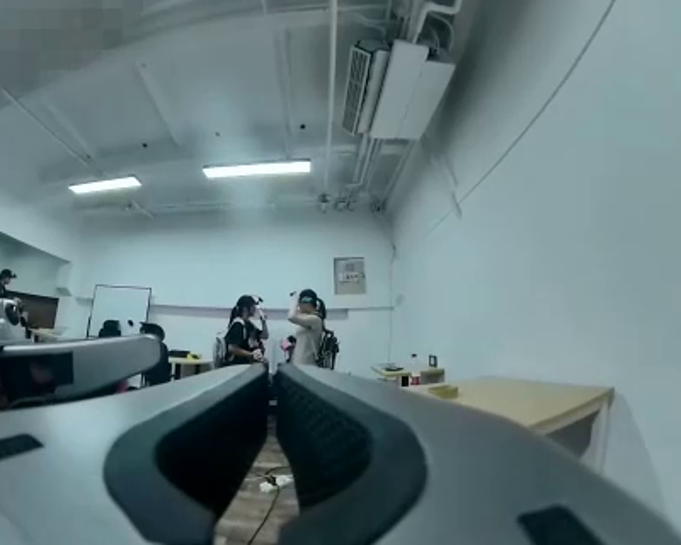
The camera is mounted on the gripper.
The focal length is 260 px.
Estimate the camera's range to the point at 484,201. 1.95 meters
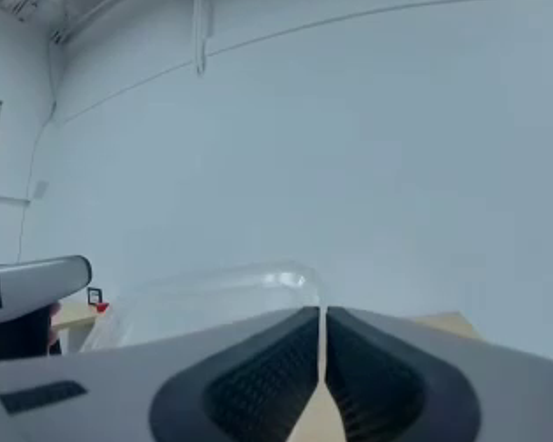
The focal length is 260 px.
Estimate the camera's range to the point at 191,199. 1.35 meters
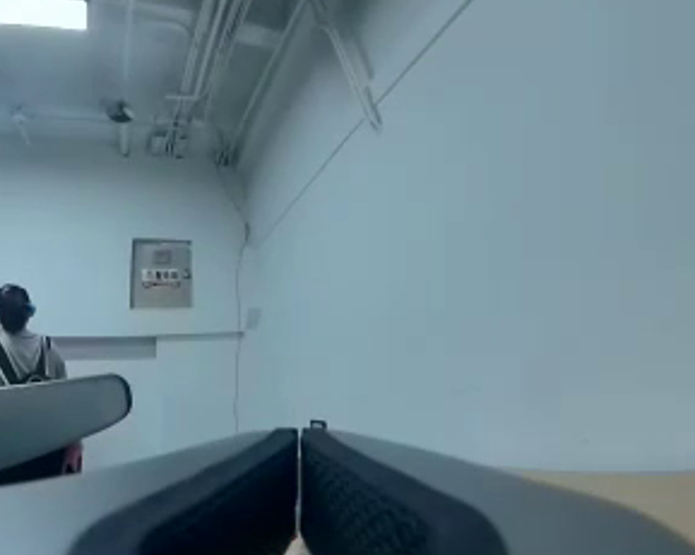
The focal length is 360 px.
Estimate the camera's range to the point at 462,27. 1.08 meters
